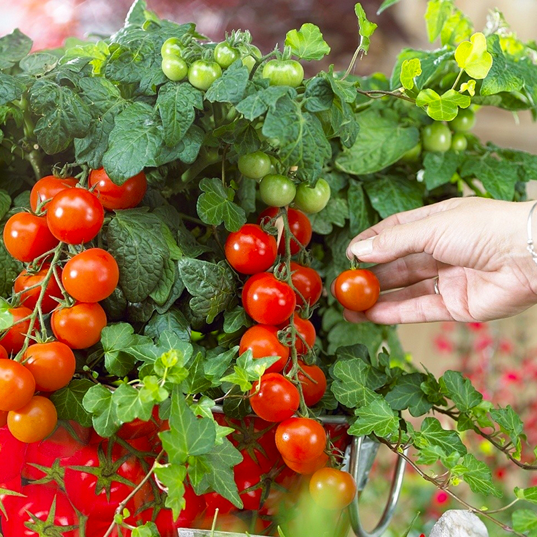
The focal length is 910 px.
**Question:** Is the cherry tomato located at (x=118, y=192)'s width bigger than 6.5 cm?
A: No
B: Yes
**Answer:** A: No

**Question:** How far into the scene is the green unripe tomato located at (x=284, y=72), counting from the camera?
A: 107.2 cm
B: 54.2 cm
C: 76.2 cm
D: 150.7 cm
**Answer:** B: 54.2 cm

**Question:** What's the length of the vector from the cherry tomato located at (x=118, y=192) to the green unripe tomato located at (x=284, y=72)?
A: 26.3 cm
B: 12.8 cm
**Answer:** B: 12.8 cm

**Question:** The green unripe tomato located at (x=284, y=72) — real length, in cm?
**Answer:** 2.4 cm

